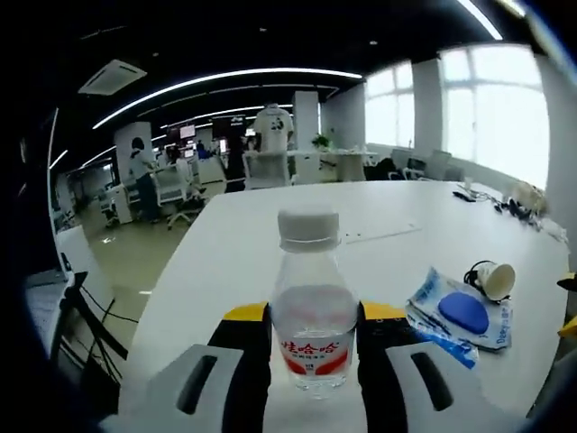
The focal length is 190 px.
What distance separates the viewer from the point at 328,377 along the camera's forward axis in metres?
0.105

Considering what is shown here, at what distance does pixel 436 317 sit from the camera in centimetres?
22.5

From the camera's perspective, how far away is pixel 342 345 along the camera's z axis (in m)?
0.095

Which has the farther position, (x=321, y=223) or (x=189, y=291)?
(x=189, y=291)

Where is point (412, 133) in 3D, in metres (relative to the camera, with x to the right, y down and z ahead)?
(1.887, -1.616, 2.798)

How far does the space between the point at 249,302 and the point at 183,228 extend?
100.48 inches

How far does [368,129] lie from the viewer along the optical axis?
411.4cm

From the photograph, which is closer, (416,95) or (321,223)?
(321,223)

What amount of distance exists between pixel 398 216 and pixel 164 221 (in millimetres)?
3275

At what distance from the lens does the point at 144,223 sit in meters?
2.462

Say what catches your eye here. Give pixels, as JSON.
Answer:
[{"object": "pale floor", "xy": [135, 262]}]

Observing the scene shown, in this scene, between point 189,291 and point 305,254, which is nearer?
point 305,254

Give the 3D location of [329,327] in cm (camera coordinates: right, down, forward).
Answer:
(1.1, 5.5, 8.9)

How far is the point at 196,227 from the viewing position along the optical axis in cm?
56.3

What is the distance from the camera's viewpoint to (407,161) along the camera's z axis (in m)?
2.486

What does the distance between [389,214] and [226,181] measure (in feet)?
6.857

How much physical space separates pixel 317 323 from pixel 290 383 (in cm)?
16.4

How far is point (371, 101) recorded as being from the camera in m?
3.681
